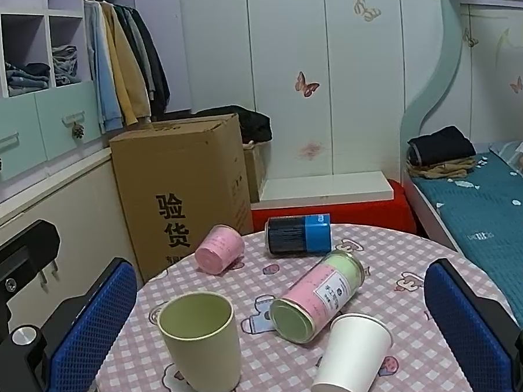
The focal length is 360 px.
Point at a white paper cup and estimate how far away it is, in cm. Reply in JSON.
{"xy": [360, 341], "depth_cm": 32.3}
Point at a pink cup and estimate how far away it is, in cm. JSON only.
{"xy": [221, 246], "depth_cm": 57.5}
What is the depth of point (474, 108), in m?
1.757
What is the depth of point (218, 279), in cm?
56.4
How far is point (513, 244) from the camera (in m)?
0.973
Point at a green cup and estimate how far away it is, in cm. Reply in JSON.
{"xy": [195, 325], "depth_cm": 36.2}
